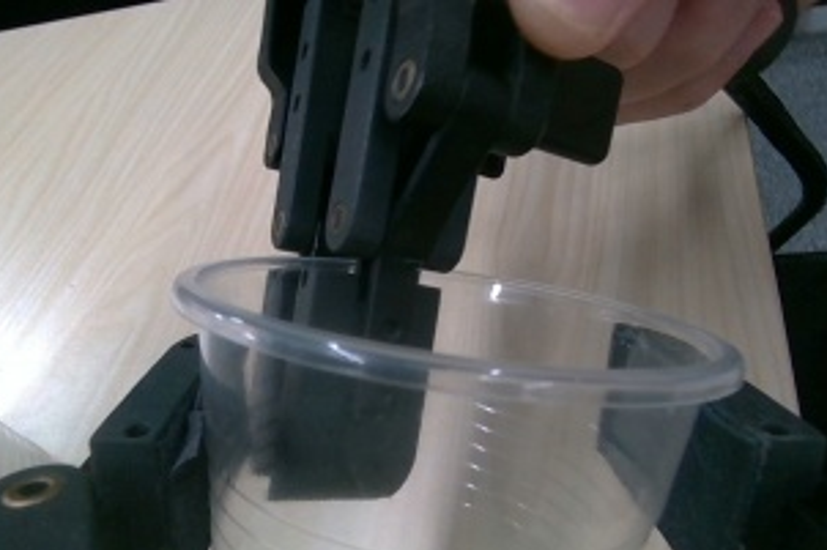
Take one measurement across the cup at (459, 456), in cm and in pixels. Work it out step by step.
True span: about 5.7 cm
Opposite edges: (209, 456), (680, 456)
Apparent span = 680 - 209 = 471 px
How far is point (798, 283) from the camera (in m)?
0.308
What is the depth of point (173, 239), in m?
0.278
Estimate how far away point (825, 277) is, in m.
0.305
